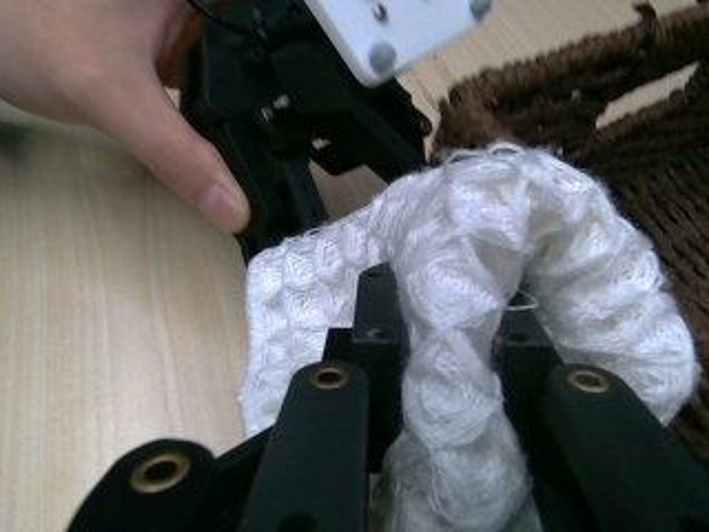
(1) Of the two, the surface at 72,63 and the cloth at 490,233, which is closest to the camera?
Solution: cloth at 490,233
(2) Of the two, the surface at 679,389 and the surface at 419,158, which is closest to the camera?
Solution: surface at 679,389
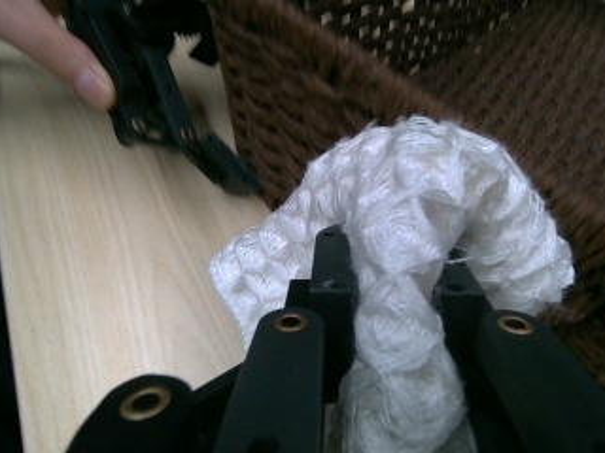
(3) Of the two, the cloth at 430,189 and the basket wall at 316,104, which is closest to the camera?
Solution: cloth
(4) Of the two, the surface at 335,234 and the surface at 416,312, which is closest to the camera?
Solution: surface at 416,312
